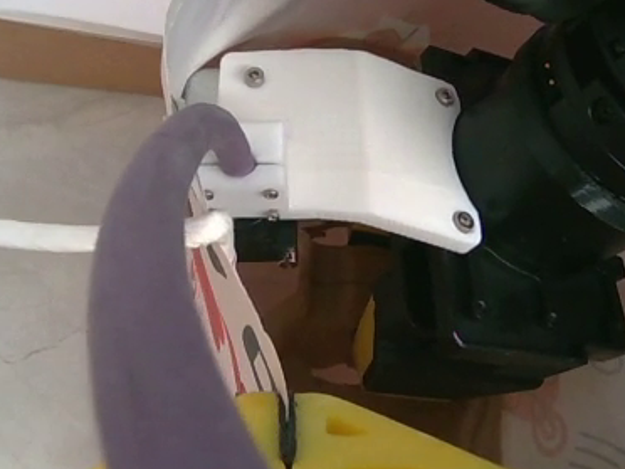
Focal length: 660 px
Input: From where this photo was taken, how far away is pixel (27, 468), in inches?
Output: 11.9 in.
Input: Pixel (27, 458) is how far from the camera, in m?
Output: 0.304 m.
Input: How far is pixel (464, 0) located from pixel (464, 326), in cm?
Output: 9.9 cm.
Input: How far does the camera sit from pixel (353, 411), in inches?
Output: 3.3 in.
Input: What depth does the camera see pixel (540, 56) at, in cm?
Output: 15.6 cm.
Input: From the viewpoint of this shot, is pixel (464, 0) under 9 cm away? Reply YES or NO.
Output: NO.
